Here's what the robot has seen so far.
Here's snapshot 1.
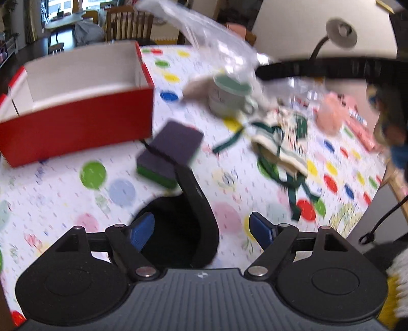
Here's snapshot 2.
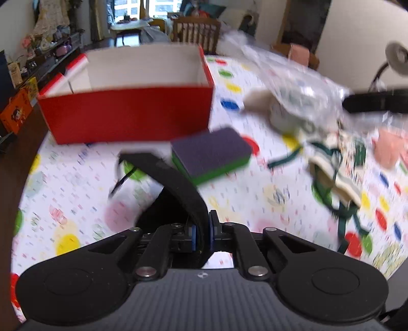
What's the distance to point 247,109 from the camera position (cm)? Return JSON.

{"estimate_cm": 39.6}

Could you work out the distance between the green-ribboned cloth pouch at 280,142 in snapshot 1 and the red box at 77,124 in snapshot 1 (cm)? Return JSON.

{"estimate_cm": 34.5}

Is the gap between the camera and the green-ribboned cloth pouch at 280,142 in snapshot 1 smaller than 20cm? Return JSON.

{"estimate": false}

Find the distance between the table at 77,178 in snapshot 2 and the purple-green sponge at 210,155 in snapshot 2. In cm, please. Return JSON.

{"estimate_cm": 20.0}

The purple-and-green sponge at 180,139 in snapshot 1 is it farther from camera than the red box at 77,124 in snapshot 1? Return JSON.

{"estimate": true}

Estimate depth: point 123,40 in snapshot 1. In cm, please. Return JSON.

{"estimate_cm": 134.0}

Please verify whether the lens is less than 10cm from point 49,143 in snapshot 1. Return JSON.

{"estimate": false}

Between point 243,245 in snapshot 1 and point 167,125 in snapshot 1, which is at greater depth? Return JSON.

{"estimate": "point 167,125 in snapshot 1"}

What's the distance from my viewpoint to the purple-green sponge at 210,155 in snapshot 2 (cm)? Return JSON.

{"estimate_cm": 25.2}

